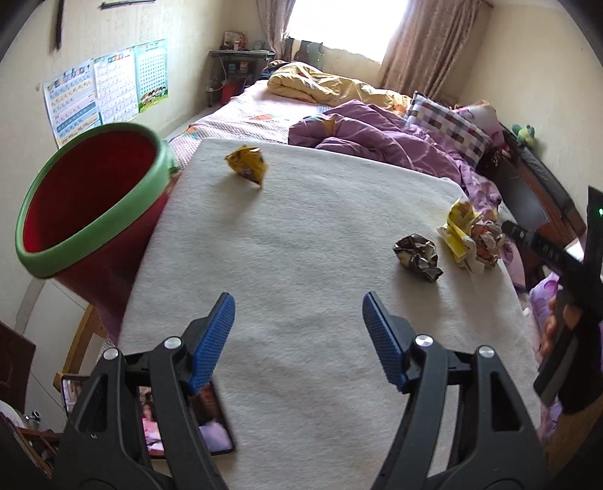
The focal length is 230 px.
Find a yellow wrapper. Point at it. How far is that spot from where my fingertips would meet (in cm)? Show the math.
Where the fingertips would meet: at (299, 297), depth: about 13.1 cm
Yellow wrapper: at (247, 164), depth: about 26.5 cm
Forward = object depth - fingertip depth = 26.5 - 13.1 = 13.4 cm
Right of the fingertips: about -6.3 cm
Down from the fingertips: about -12.1 cm
Total distance = sqrt(forward^2 + right^2 + down^2) = sqrt(13.4^2 + (-6.3)^2 + (-12.1)^2) = 19.1 cm
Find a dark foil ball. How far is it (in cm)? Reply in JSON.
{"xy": [417, 256], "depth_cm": 22.7}
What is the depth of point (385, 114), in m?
1.150
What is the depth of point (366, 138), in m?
0.784
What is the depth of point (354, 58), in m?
1.981
